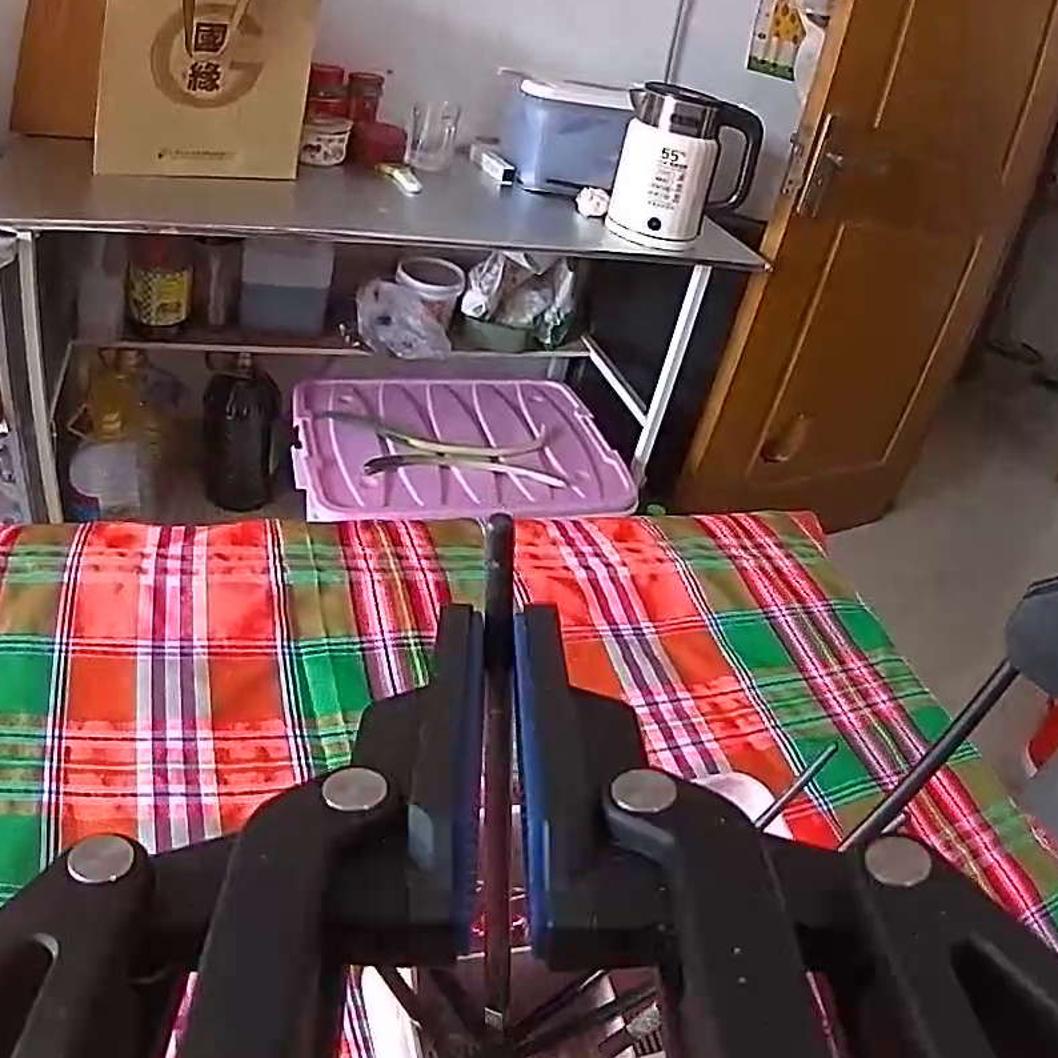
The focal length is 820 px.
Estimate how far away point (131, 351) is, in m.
1.356
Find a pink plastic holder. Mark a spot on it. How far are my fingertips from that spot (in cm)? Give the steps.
Where the fingertips would meet: at (501, 629), depth ≈ 13.1 cm
Pink plastic holder: at (464, 412), depth ≈ 145.3 cm
Ahead = object depth - fingertip depth = 145.3 - 13.1 = 132.2 cm
Right of the fingertips ≈ -6.8 cm
Down from the fingertips ≈ -4.2 cm
Straight-line distance = sqrt(ahead^2 + right^2 + down^2) = sqrt(132.2^2 + (-6.8)^2 + (-4.2)^2) = 132.4 cm
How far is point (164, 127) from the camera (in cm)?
104.7
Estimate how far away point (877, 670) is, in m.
0.546
